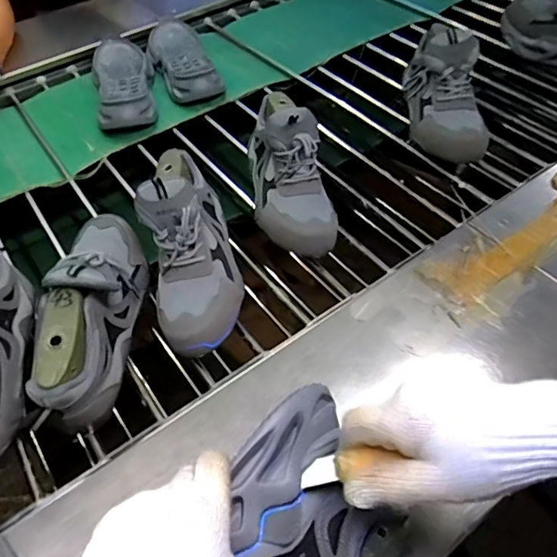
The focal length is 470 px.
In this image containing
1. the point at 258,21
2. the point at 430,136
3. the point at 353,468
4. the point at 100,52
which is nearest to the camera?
the point at 353,468

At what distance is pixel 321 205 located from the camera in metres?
0.639

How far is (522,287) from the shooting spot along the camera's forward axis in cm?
59.9

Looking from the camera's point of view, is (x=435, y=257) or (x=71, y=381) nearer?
(x=71, y=381)

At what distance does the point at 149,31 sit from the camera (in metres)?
1.014

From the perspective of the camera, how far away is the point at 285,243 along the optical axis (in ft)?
2.060

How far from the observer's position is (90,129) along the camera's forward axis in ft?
2.740

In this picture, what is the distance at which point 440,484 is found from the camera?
320mm

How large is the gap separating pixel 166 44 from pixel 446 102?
1.994ft

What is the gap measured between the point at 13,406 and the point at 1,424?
26 millimetres

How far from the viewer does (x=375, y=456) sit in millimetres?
354

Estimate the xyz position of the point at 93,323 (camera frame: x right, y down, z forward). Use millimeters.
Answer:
(-192, 46, 470)

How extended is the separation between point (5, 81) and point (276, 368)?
86.2 centimetres

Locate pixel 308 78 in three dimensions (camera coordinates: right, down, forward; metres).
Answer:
(0.056, -0.396, 0.937)

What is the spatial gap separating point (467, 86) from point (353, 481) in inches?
25.75

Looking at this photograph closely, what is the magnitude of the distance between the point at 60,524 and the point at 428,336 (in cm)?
42.0

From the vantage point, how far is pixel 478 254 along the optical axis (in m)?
0.623

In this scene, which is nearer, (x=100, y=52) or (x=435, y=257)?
(x=435, y=257)

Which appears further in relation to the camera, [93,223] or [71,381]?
[93,223]

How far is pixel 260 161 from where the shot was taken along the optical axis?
0.693 metres

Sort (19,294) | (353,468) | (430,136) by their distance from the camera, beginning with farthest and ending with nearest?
(430,136), (19,294), (353,468)

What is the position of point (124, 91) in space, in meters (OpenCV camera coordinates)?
(-0.296, -0.359, 0.869)

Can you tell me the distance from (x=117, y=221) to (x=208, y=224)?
4.93 inches
